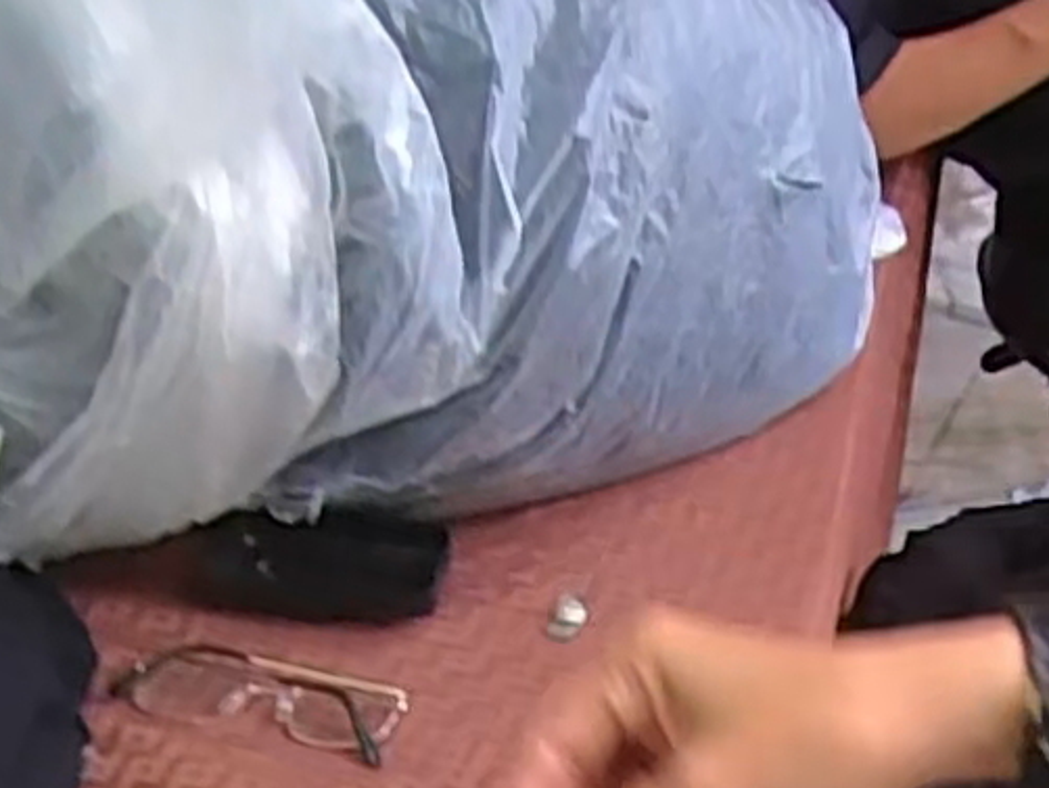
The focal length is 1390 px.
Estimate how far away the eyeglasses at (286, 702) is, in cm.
60.0
